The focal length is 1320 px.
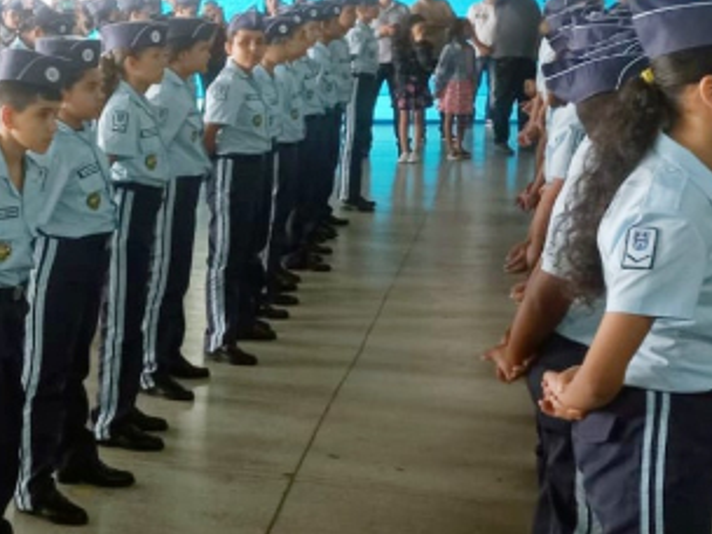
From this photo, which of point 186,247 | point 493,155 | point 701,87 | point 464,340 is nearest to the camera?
point 701,87

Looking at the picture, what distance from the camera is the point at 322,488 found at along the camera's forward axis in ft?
14.6

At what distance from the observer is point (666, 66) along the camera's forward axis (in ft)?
7.37

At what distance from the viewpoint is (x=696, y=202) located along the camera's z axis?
214cm

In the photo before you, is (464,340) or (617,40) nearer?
(617,40)

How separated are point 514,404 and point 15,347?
2.68 m

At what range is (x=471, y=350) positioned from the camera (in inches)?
254

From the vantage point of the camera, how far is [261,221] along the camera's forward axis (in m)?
6.69

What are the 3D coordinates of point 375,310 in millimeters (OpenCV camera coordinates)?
(109, 239, 7263)

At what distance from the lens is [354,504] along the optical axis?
170 inches

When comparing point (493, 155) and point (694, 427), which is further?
point (493, 155)

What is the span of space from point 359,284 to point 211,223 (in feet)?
6.52

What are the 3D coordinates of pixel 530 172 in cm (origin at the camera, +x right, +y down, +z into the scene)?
(169, -92, 1290)

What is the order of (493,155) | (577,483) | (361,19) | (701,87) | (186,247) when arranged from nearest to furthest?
1. (701,87)
2. (577,483)
3. (186,247)
4. (361,19)
5. (493,155)

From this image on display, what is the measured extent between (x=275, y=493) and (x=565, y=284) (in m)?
2.17

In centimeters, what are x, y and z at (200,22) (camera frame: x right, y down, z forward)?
(-64, -100, 538)

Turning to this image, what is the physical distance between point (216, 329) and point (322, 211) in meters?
3.18

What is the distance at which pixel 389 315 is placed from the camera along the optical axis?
7.16m

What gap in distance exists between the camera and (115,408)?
4.79m

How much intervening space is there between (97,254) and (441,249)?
16.9 ft

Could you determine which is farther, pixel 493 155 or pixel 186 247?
pixel 493 155

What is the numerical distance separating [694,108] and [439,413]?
10.9 feet

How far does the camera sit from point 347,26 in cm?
980
